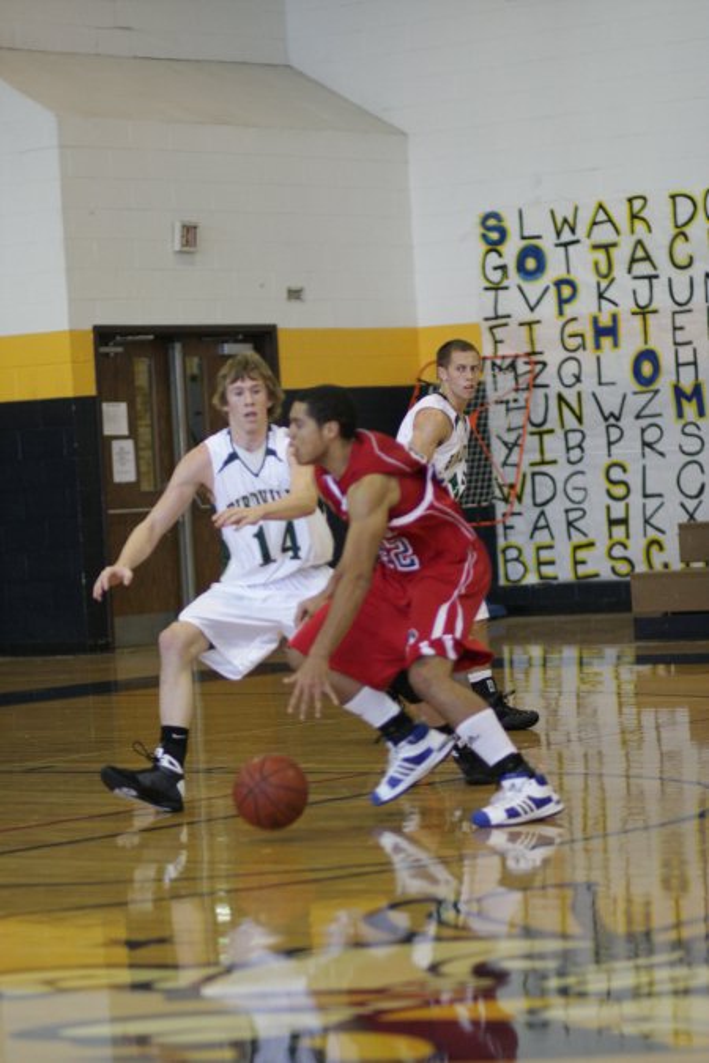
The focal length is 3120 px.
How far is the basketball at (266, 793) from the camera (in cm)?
1029.9
